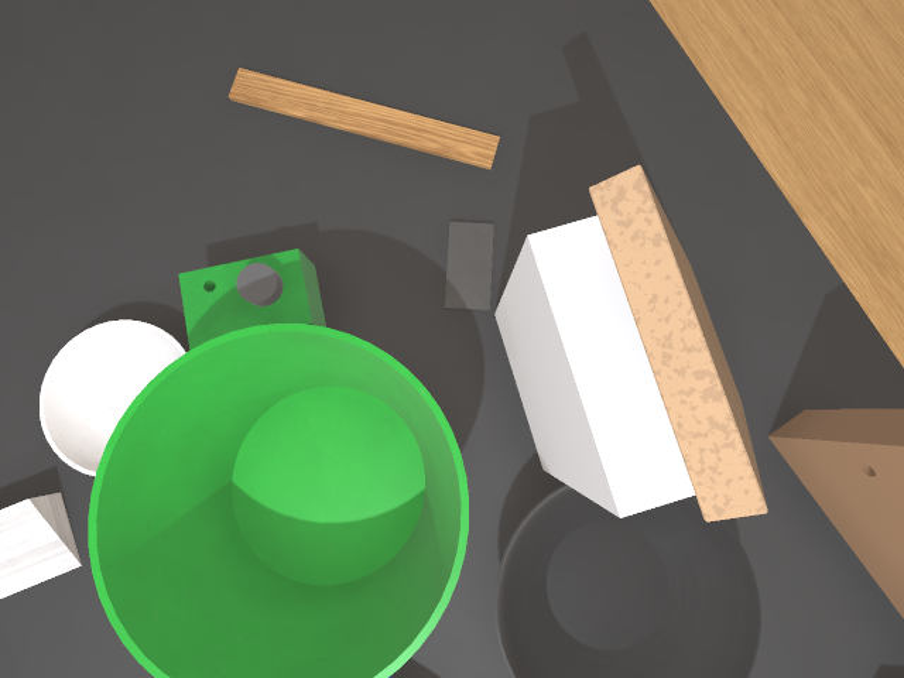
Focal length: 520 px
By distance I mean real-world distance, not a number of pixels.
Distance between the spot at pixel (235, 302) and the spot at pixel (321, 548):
17.7 cm
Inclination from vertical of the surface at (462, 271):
90 deg
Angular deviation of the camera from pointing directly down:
8 deg
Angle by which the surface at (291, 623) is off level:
76 deg
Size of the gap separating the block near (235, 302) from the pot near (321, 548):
2.5 cm
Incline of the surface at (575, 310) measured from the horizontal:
0 deg
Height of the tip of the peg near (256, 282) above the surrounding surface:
1.2 cm
